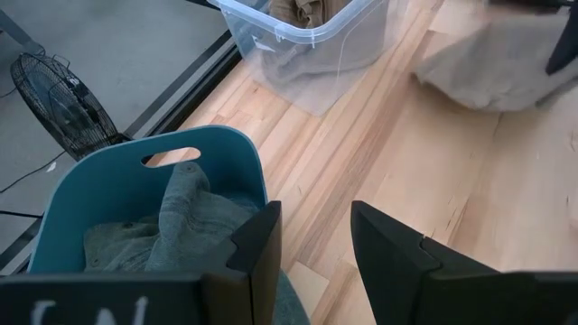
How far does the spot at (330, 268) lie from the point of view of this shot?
31.1 cm
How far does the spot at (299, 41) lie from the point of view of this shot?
28.9 cm
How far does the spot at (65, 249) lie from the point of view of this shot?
25.3 cm
